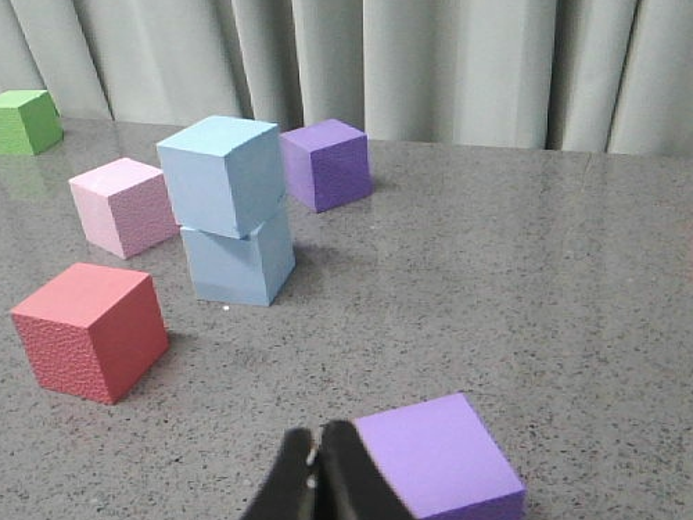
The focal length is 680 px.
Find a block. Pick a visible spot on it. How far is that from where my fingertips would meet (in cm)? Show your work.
Where the fingertips would meet: pixel (332, 477), depth ≈ 11.7 cm
Block: pixel (92, 333), depth ≈ 39.7 cm
Ahead = object depth - fingertip depth = 39.7 - 11.7 = 28.0 cm
Right of the fingertips ≈ -13.2 cm
Down from the fingertips ≈ -0.7 cm
Total distance = sqrt(ahead^2 + right^2 + down^2) = sqrt(28.0^2 + (-13.2)^2 + (-0.7)^2) = 31.0 cm
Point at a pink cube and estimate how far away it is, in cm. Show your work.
Location: (122, 203)
Edges: (110, 163), (139, 253)
Size in pixels = sqrt((139 - 110)^2 + (253 - 163)^2) = 95 px
True size ≈ 8.5 cm
Distance = focal length * true size / size in pixels = 680 * 8.5 / 95 = 60.8 cm
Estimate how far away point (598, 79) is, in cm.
64.1
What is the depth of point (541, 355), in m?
0.426
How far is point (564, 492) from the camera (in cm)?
33.7
